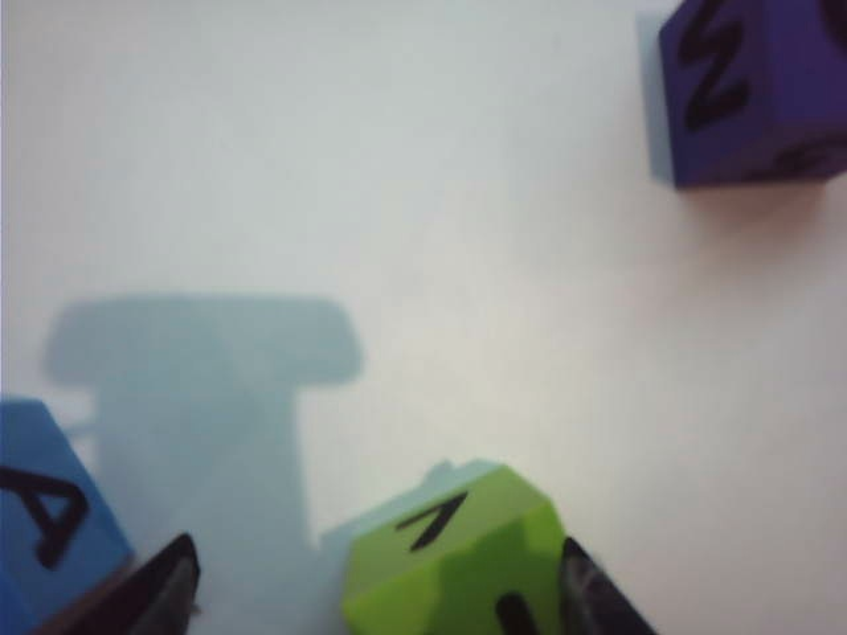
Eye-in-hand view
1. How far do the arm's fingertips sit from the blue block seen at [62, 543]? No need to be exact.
0.09 m
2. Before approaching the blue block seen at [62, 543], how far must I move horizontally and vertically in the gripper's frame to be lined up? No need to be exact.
0.08 m to the left; 0.04 m down
